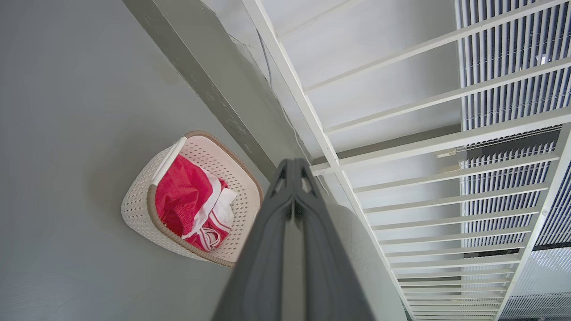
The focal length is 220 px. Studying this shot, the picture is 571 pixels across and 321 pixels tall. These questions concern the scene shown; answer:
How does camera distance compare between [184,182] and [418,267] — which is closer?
[184,182]

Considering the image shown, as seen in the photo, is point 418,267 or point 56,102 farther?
point 418,267

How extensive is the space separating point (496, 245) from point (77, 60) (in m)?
1.81

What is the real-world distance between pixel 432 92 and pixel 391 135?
27.2cm

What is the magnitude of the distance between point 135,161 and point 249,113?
0.41 m

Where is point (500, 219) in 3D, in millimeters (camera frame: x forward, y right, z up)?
(1046, 1090, -336)

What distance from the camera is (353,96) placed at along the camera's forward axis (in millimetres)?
1044

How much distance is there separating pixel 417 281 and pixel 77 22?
7.186 feet

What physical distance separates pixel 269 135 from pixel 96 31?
0.59m

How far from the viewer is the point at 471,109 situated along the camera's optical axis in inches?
30.21

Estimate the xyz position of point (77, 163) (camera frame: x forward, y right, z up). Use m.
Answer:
(0.382, -0.379, -0.019)

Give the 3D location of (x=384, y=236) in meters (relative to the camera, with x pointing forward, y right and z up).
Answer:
(1.398, 0.648, -0.541)

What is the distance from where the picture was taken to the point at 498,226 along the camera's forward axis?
106.3cm

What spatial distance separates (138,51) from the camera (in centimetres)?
54.3

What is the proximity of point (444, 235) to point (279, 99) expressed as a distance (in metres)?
1.25

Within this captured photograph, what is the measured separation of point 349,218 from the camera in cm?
73.0

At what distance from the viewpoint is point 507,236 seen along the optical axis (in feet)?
3.49

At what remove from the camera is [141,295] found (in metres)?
0.41

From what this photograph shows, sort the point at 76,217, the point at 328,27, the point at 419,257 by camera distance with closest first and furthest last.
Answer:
the point at 76,217 → the point at 328,27 → the point at 419,257

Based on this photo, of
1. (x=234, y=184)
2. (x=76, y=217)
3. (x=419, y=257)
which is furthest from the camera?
(x=419, y=257)

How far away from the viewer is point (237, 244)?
538 millimetres

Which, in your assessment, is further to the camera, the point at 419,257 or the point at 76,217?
the point at 419,257

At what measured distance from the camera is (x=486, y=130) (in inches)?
30.57
